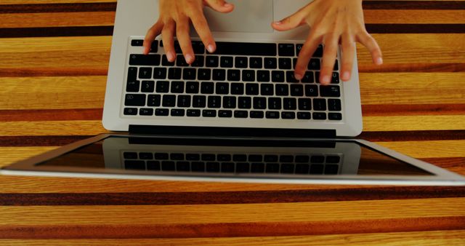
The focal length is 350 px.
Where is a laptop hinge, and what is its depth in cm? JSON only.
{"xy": [231, 132], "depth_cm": 44.4}
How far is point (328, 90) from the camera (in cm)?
45.3
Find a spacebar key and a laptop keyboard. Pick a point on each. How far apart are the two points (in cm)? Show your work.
Spacebar key: at (245, 49), depth ≈ 46.4 cm
Laptop keyboard: at (229, 83), depth ≈ 45.1 cm
Offset across the image ≈ 5.1 cm
Depth offset = 46.4 − 45.1 = 1.3 cm
Distance = √(offset across the image² + depth offset²) = √(5.1² + 1.3²) = 5.3 cm
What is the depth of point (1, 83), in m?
0.49
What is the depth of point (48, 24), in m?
0.51
